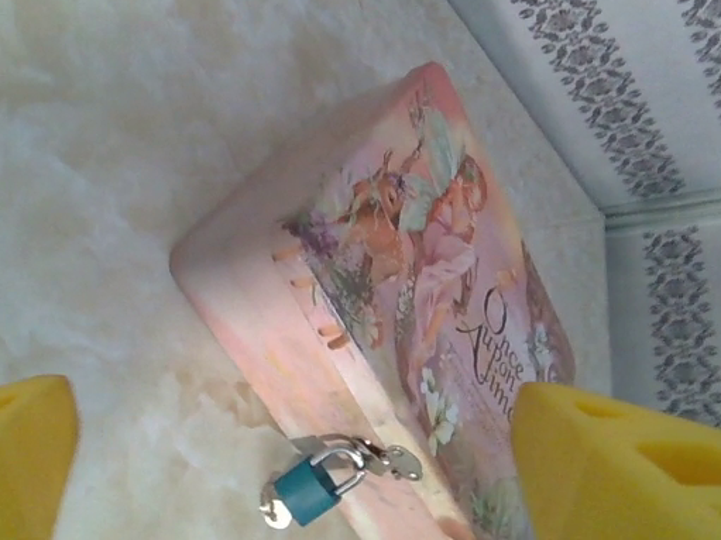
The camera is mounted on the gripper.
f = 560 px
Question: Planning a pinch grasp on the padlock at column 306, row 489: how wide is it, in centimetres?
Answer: 2.3cm

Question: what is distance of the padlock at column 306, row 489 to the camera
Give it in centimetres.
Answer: 26.1cm

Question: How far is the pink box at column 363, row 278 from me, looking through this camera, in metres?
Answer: 0.229m

